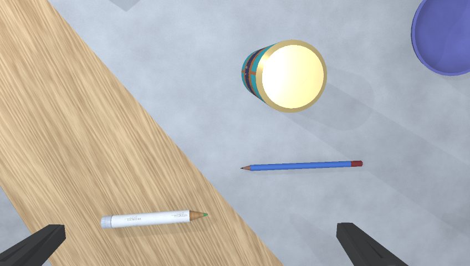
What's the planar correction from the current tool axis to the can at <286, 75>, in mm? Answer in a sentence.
Move 53 millimeters right and 56 millimeters up.
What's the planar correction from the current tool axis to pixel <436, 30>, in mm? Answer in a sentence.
Move 245 millimeters right and 99 millimeters up.
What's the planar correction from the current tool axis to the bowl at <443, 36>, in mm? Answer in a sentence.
Move 254 millimeters right and 93 millimeters up.
